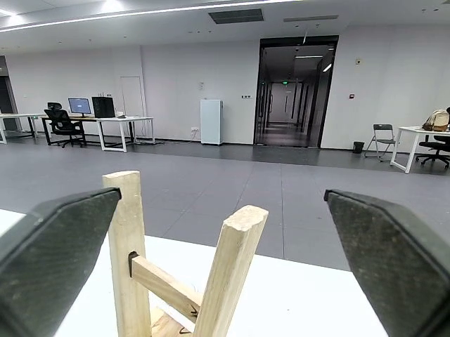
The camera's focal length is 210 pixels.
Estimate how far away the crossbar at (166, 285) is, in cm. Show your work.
Real span ≈ 2.2 cm
Endpoints: (158, 297), (172, 277)
Apparent span = √((172 − 158)² + (297 − 277)²) = 24 px
Depth = focal length × real span ÷ apparent span = 210 × 2.2 ÷ 24 = 19.3 cm
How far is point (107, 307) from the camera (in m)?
0.334
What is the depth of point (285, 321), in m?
0.323
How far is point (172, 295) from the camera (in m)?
0.179
